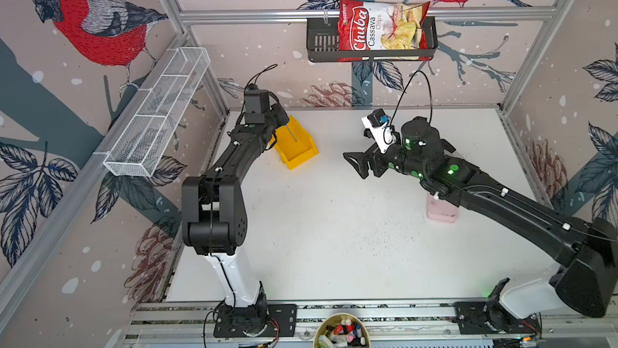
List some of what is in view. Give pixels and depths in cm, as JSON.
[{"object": "red cassava chips bag", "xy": [379, 25], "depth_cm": 88.7}]
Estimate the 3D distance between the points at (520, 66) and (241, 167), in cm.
104.7
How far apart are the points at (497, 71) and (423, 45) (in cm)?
42.1
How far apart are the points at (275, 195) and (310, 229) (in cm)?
16.4
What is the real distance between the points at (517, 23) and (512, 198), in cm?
75.2
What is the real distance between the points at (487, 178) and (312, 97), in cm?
84.4
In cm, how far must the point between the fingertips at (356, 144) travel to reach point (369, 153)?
9.7
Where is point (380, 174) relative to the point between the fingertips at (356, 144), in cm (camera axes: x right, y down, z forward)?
5.4, 6.5, -6.9
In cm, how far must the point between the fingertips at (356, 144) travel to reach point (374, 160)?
11.1
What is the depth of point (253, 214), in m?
0.953
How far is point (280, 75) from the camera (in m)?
1.154
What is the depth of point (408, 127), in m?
0.579
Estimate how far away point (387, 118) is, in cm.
61.1
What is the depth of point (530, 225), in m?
0.463
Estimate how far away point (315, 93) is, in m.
1.227
